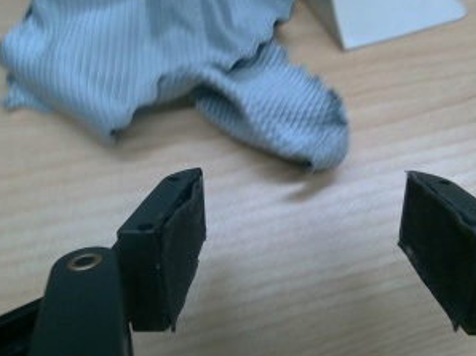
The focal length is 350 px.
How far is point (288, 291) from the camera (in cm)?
11.5
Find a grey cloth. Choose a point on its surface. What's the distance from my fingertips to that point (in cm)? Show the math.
Where the fingertips would meet: pixel (300, 197), depth: about 11.4 cm
Grey cloth: pixel (115, 48), depth: about 14.6 cm
Forward = object depth - fingertip depth = 14.6 - 11.4 = 3.2 cm
Right of the fingertips: about -7.5 cm
Down from the fingertips: about -6.1 cm
Total distance = sqrt(forward^2 + right^2 + down^2) = sqrt(3.2^2 + (-7.5)^2 + (-6.1)^2) = 10.2 cm
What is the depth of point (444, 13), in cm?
19.4
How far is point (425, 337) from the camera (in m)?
0.109
